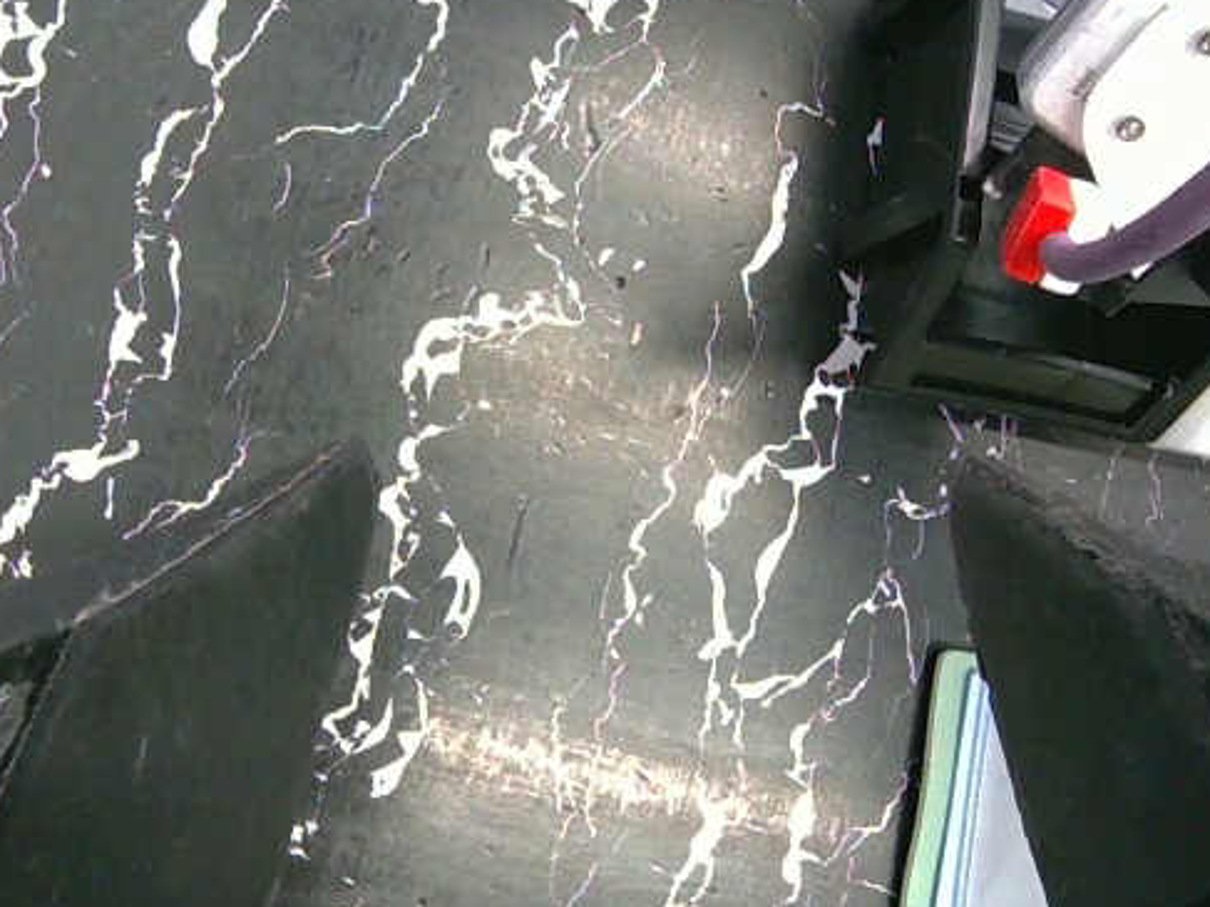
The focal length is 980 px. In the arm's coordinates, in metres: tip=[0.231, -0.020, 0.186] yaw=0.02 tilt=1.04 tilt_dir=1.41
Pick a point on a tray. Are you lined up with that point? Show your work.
Tray: pixel (937, 167)
Going straight down, the gripper lands at: (508, 477)
Error right in the picture ≈ 0.127 m
Error up in the picture ≈ 0.099 m
Picture right, in the arm's axes = (cos(yaw), sin(yaw)) = (cos(0.02), sin(0.02)) = (1.000, 0.020)
Picture up, in the arm's axes = (-sin(yaw), cos(yaw)) = (-0.020, 1.000)
Move = error right × picture right + error up × picture up = 0.127 × (1.000, 0.020) + 0.099 × (-0.020, 1.000) = (0.125, 0.102) m
Goal = tip + move = (0.231, -0.020) + (0.125, 0.102) = (0.356, 0.082) m
Distance to move = √(0.125² + 0.102²) = 0.161 m
Lined up (within 0.02 m)? 0.161 ≥ 0.02, so no
